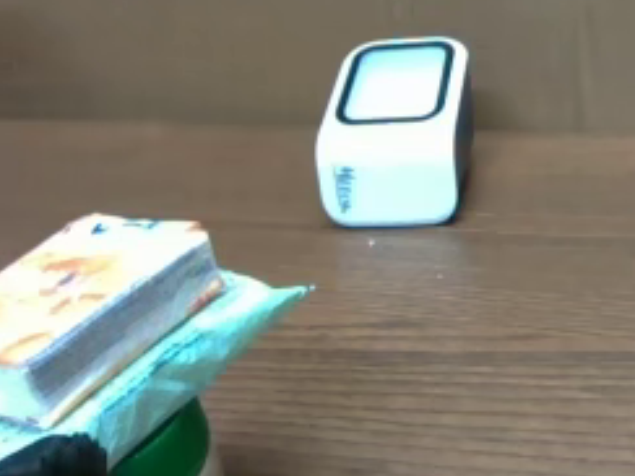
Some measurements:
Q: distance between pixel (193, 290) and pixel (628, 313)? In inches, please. Somewhere around 9.0 in.
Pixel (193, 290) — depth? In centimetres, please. Somewhere near 29.4 cm.
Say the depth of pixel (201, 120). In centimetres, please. Approximately 81.6 cm.
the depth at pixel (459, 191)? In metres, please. Looks like 0.534 m.
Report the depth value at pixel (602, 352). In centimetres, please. About 39.1 cm.
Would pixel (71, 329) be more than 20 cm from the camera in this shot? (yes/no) yes
